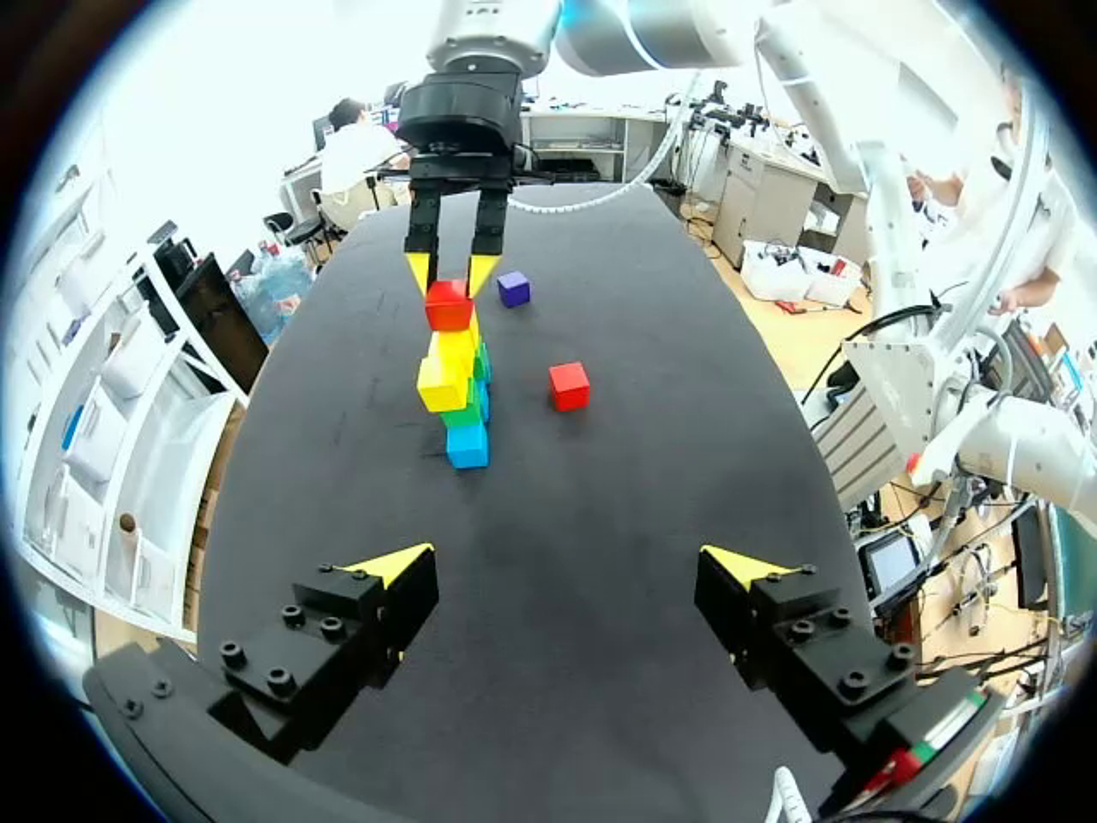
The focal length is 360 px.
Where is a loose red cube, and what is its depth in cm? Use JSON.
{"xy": [569, 386], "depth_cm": 32.3}
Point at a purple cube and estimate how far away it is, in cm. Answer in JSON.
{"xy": [511, 288], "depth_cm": 41.0}
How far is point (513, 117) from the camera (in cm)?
17.2
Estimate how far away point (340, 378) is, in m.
0.373
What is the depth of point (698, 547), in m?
0.268
